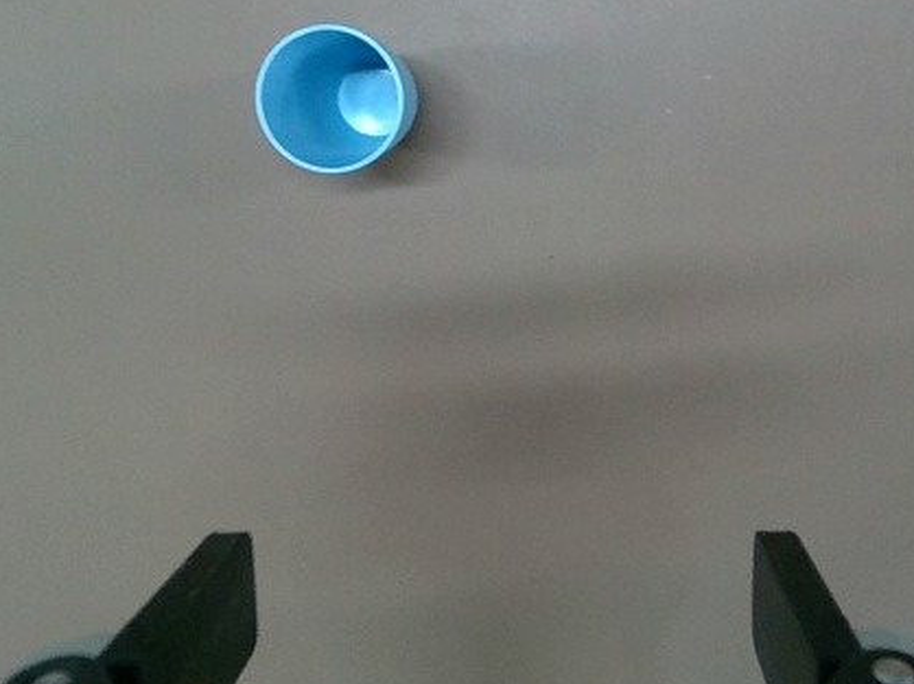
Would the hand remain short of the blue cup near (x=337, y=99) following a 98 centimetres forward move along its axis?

no

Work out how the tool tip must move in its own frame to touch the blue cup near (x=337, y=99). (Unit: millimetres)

left: 135, up: 113, forward: 398

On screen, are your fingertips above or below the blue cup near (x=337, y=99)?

below

